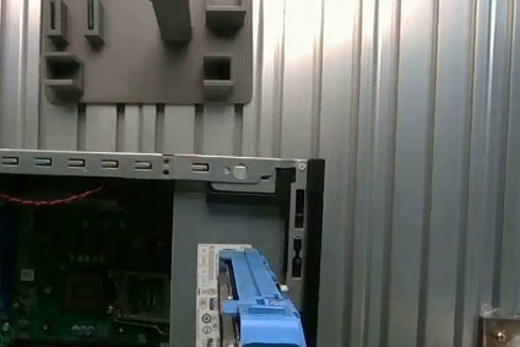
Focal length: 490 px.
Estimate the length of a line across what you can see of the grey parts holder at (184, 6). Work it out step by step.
Physical span: about 20.2 cm
Opposite edges: (43, 0), (250, 0)
Span in pixels = 250 - 43 = 207 px
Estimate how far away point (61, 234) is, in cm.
47.2
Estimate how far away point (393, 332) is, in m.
0.501
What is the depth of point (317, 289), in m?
0.327
